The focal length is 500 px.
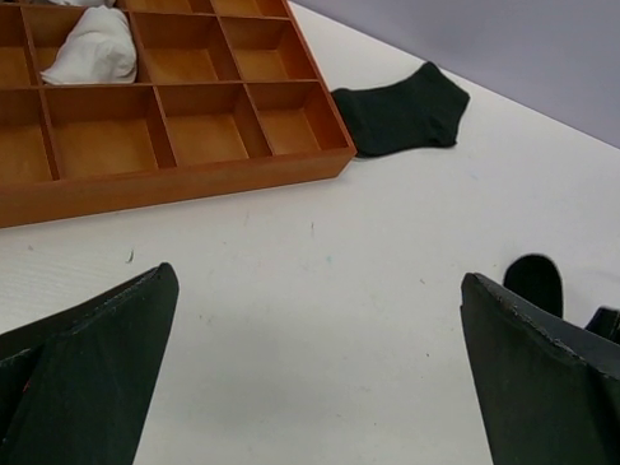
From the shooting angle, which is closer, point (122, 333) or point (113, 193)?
point (122, 333)

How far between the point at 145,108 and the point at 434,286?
325mm

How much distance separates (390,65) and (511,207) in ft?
0.79

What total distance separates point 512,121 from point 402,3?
0.766 feet

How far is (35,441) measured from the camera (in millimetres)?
84

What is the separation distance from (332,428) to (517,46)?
0.54 metres

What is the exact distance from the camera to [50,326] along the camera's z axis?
0.324 ft

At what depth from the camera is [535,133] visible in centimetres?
71.0

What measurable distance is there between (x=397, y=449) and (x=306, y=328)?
126 millimetres

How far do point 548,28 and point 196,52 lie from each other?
0.44 meters

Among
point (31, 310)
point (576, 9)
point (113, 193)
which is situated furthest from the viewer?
point (576, 9)

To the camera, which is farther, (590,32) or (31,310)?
(590,32)

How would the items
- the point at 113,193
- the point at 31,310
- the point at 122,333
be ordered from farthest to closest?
the point at 113,193
the point at 31,310
the point at 122,333

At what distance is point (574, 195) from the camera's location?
681 millimetres

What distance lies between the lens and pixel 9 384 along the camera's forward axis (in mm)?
77

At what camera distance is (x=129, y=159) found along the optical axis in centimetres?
43.4

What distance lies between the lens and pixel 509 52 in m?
0.66

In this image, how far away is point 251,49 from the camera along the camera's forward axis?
55.1 centimetres

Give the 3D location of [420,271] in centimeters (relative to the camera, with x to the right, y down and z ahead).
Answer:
(11.4, 4.0, 50.8)

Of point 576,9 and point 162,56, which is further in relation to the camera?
point 576,9

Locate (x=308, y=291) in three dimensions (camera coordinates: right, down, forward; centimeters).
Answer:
(-0.1, 5.2, 44.9)

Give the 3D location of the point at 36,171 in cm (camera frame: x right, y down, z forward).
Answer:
(-21.4, -4.8, 39.9)

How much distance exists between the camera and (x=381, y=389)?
0.43 metres
